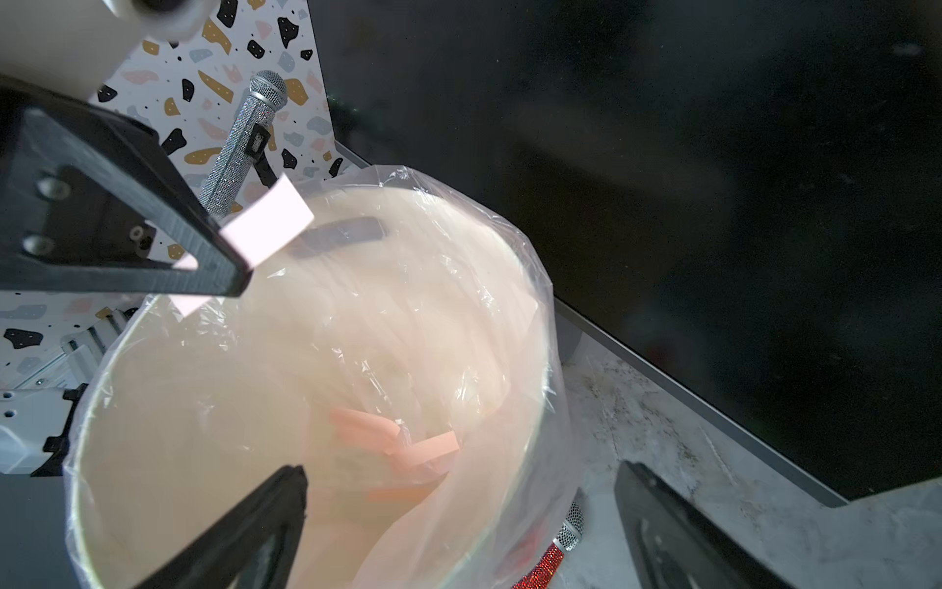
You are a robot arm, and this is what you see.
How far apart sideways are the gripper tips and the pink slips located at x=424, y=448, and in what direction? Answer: For the pink slips located at x=424, y=448: 45 mm left.
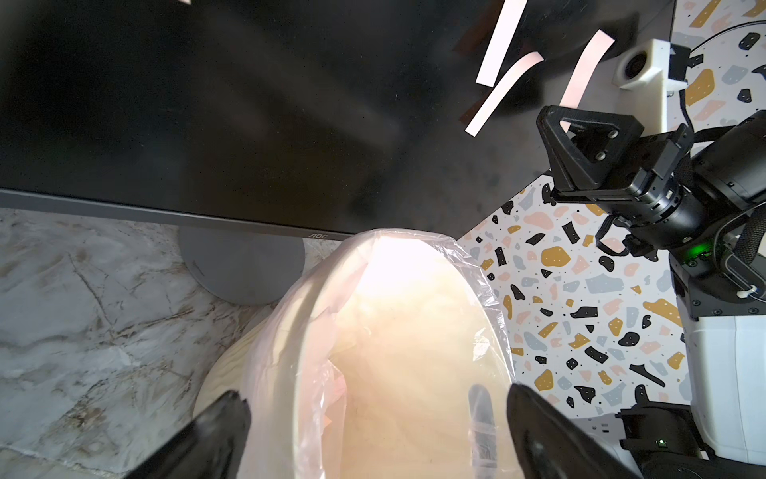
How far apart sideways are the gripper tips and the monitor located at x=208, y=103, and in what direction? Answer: For the monitor located at x=208, y=103: 100 mm left.
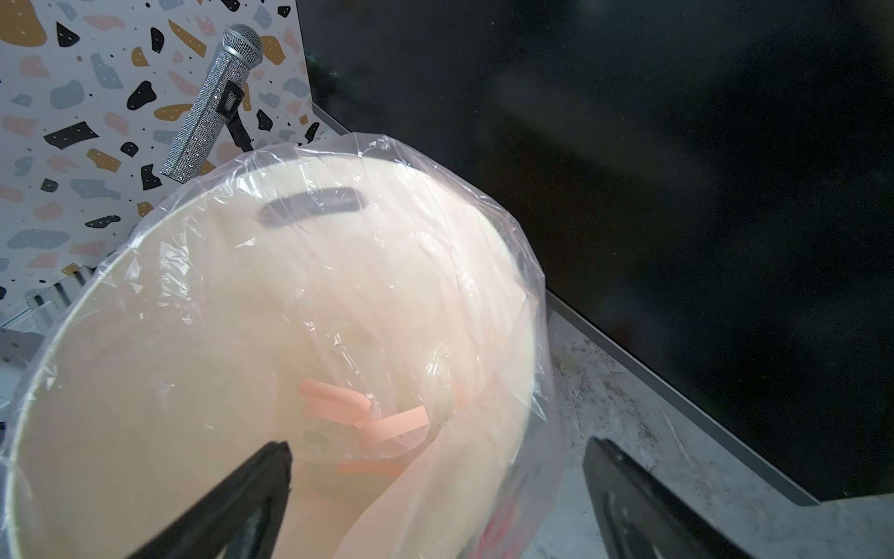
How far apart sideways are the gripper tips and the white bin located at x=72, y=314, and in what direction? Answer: For the white bin located at x=72, y=314: 205 mm left.
